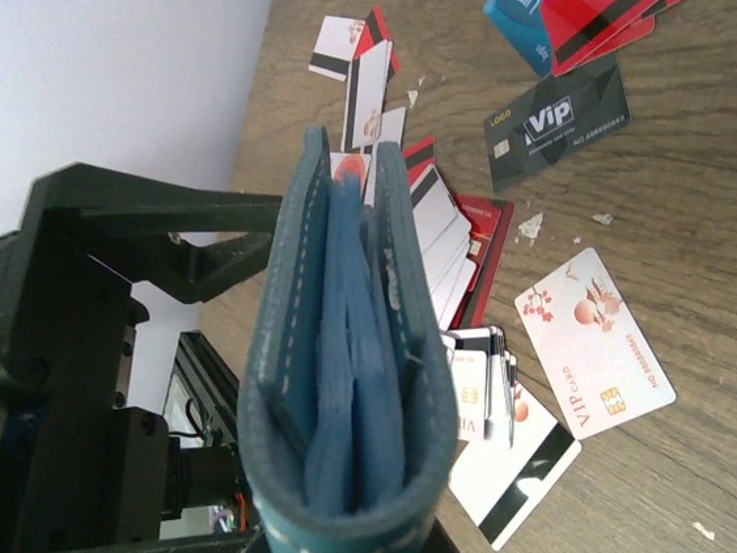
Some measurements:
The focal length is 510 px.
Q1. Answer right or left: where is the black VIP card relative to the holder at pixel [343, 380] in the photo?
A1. right

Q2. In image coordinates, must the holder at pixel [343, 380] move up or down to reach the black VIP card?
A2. up

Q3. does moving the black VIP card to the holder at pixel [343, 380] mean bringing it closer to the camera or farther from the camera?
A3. closer

